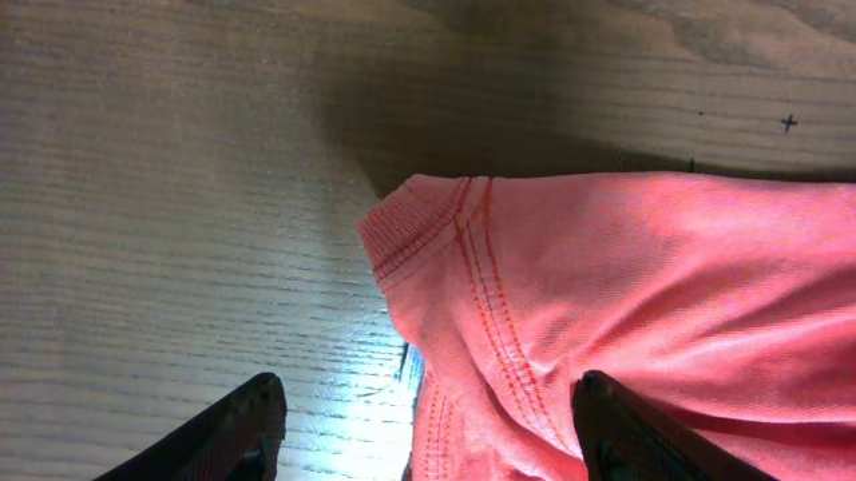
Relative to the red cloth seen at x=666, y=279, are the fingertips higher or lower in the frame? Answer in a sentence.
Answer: In the frame, the fingertips appear lower than the red cloth seen at x=666, y=279.
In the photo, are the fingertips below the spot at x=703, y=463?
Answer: No.
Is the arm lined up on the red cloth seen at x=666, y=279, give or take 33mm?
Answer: no
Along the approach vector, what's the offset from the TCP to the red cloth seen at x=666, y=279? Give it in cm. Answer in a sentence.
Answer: Only counting the approach direction, the red cloth seen at x=666, y=279 is forward of the fingertip plane by 5.5cm.
